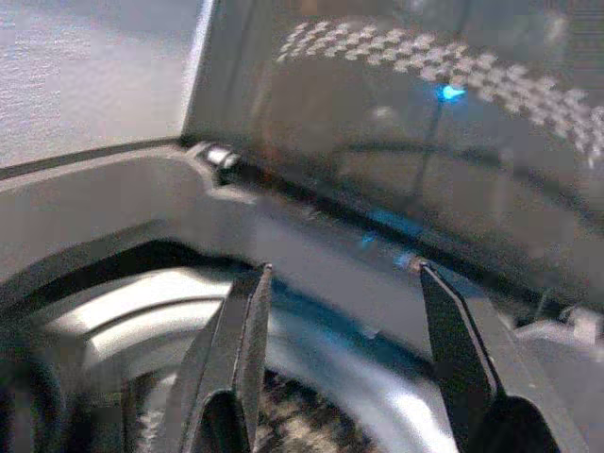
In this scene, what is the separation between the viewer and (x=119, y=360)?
14.51 inches

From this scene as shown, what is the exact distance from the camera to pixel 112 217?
0.34 meters

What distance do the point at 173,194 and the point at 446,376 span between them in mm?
317

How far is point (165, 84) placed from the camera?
1.800 feet

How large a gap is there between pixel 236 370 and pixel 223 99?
34.1 centimetres

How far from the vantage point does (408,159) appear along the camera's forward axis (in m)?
0.31

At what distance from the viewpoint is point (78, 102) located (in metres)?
0.46

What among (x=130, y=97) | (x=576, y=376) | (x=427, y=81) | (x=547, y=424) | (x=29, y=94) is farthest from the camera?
(x=130, y=97)

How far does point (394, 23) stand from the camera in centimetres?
29.3

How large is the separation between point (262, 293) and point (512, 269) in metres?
0.26

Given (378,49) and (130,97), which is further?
(130,97)

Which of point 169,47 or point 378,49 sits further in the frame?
point 169,47

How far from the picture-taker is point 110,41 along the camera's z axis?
45.7 centimetres

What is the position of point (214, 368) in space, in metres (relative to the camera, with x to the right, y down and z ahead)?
(-0.016, 0.027, 0.070)

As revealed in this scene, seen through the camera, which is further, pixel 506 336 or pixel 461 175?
pixel 461 175

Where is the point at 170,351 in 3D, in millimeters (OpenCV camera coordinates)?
(-139, 136, 401)

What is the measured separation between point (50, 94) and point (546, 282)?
51.9 centimetres

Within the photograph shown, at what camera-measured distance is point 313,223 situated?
33.0cm

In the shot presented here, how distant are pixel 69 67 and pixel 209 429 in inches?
19.26

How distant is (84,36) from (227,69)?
0.649 feet

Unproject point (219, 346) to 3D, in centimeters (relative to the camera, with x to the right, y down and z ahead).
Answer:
(-1.6, 2.4, 7.5)

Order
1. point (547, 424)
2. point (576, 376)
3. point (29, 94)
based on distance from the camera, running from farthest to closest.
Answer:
point (29, 94)
point (576, 376)
point (547, 424)

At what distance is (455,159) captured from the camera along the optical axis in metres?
0.29
